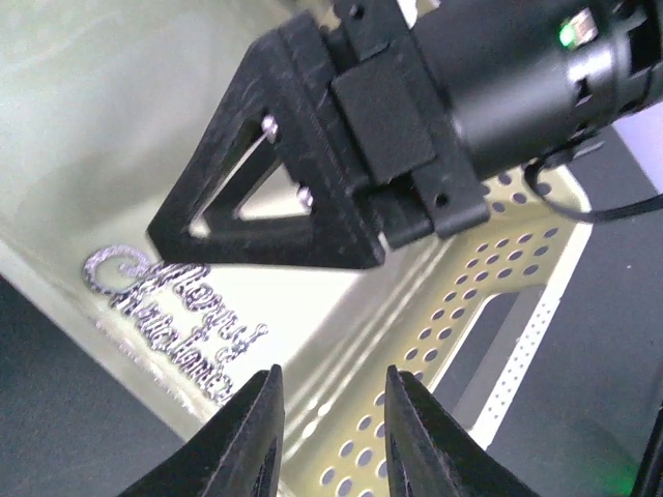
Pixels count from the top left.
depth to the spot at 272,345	8.2in
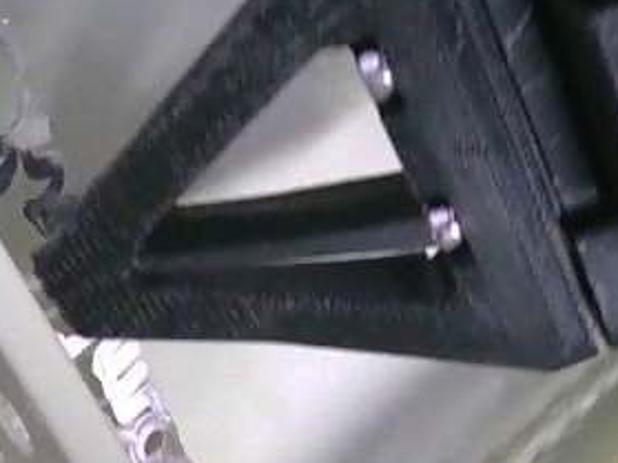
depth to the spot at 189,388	7.2in
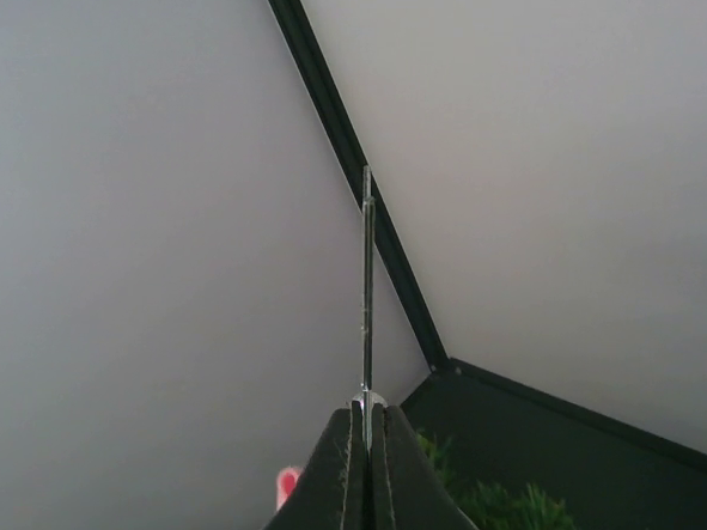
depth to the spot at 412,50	20.9in
